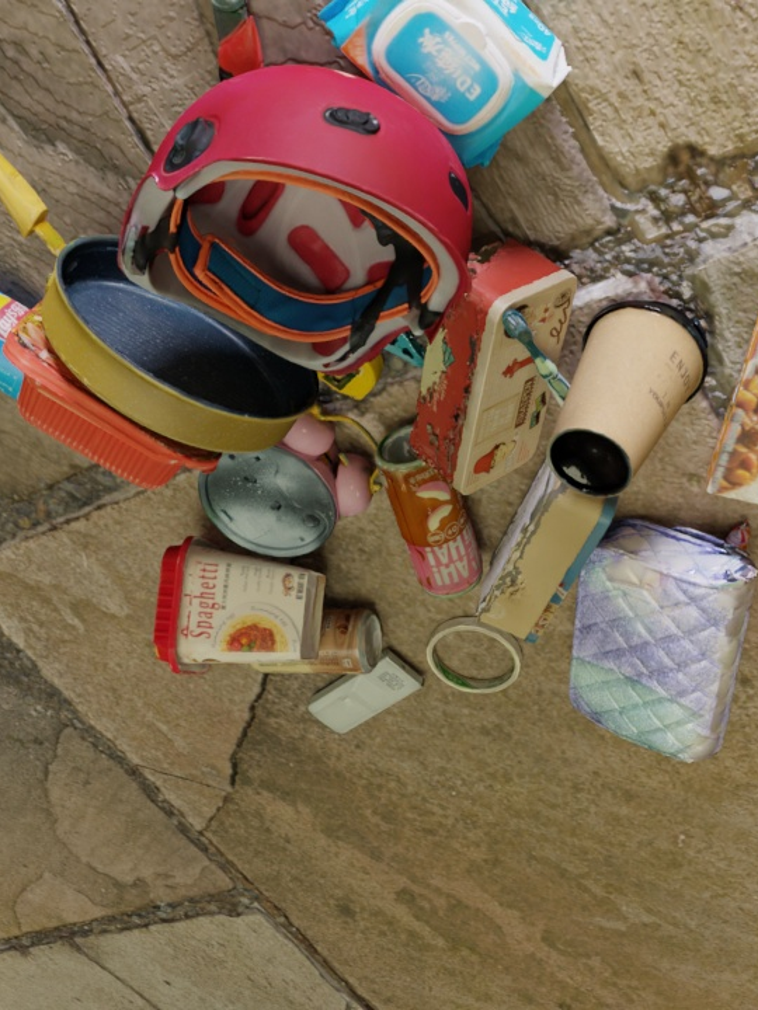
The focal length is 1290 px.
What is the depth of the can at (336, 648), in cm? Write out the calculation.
Edges: (254, 665), (376, 664)
Actual size across the line of sight ≈ 11.1 cm
Size in the image = √((376 - 254)² + (665 - 664)²) = 122 px
Depth = focal length · actual size / size in the image = 1290 · 11.1 / 122 = 117.4 cm
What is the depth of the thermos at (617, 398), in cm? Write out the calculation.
Edges: (661, 302), (600, 496)
Actual size across the line of sight ≈ 14.1 cm
Size in the image = √((661 - 600)² + (496 - 302)²) = 203 px
Depth = focal length · actual size / size in the image = 1290 · 14.1 / 203 = 89.6 cm
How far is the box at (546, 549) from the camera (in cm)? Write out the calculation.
Edges: (576, 489), (499, 630)
Actual size across the line of sight ≈ 12.6 cm
Size in the image = √((576 - 499)² + (630 - 489)²) = 161 px
Depth = focal length · actual size / size in the image = 1290 · 12.6 / 161 = 101.0 cm
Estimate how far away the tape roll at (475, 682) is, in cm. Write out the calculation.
Edges: (425, 654), (522, 654)
Actual size across the line of sight ≈ 8.8 cm
Size in the image = 522 - 425 = 97 px
Depth = focal length · actual size / size in the image = 1290 · 8.8 / 97 = 117.0 cm
